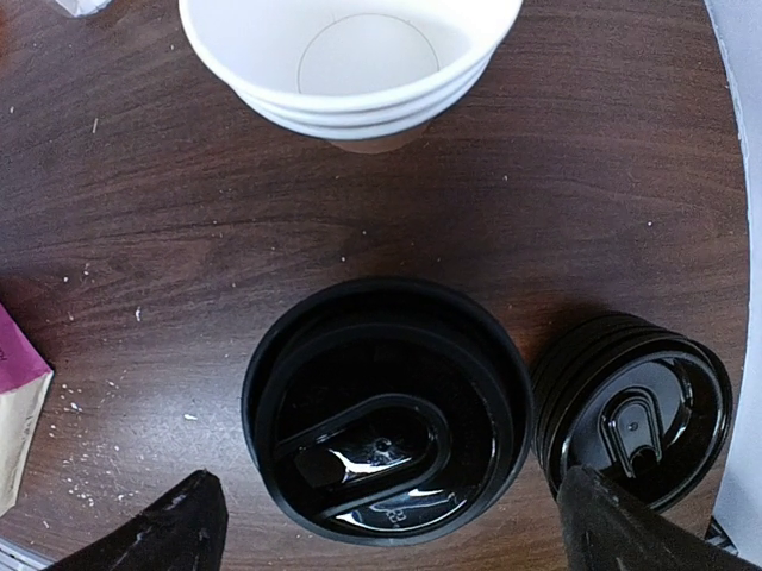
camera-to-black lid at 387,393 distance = 3.9 inches
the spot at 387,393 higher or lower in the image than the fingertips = higher
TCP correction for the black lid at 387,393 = left by 0.1 inches, then up by 0.9 inches
